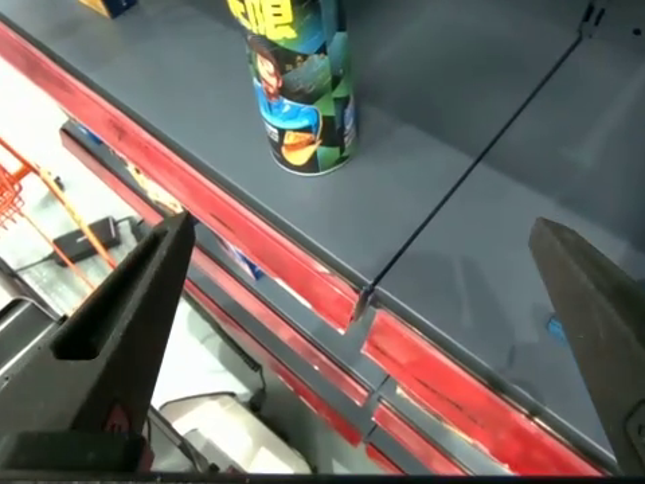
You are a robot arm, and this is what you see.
Query: how far is it the spot at pixel (452,191) to the spot at pixel (50,287)
Measure in metres.
Result: 1.423 meters
Query: Check whether the distance from the camera to the spot at pixel (268,78) is below 0.6 meters.
Result: Yes
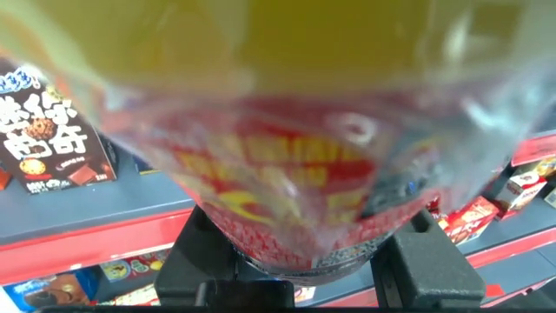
Query: how far is it the spot at pixel (129,275) to the spot at pixel (79,292)
Measure in metres.
Result: 0.090 meters
Query: Check whether the distance from the camera to the spot at pixel (32,85) is below 0.4 meters.
Result: Yes
